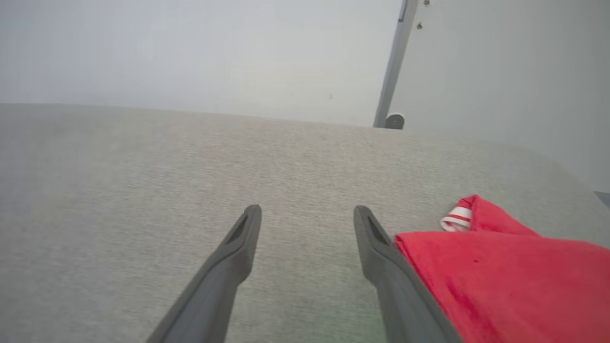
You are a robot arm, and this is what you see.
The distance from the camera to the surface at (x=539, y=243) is 15.3 cm.
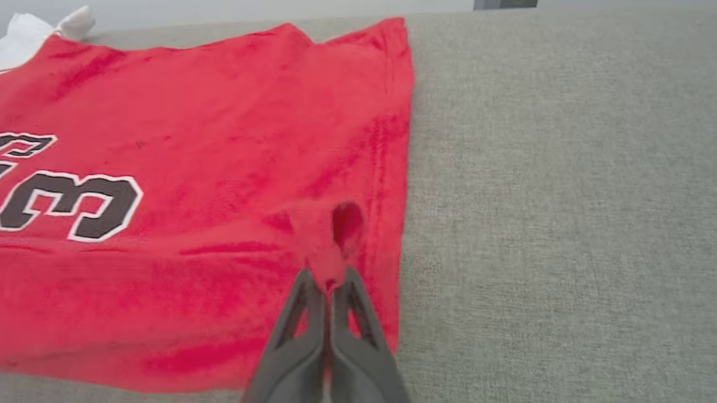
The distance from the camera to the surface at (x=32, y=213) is 23.7 cm.
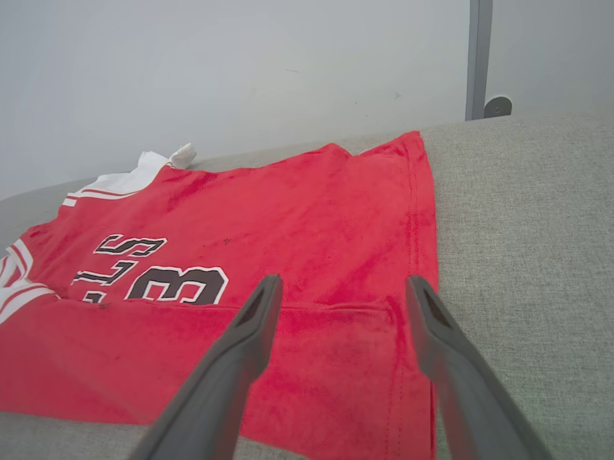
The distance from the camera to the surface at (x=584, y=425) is 12.2 cm.
